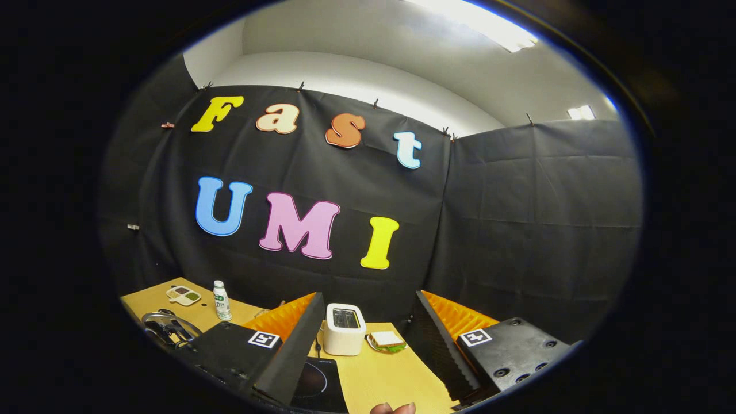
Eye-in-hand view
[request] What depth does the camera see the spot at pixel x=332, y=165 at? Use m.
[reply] 0.934 m, roughly.
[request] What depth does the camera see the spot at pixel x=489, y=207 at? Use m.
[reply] 0.840 m, roughly.
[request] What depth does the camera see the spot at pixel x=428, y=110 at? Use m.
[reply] 1.571 m, roughly.
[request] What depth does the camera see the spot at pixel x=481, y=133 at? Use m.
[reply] 0.976 m, roughly.
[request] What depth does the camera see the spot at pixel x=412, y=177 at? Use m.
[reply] 1.058 m, roughly.
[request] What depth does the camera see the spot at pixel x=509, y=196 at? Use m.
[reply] 0.748 m, roughly.
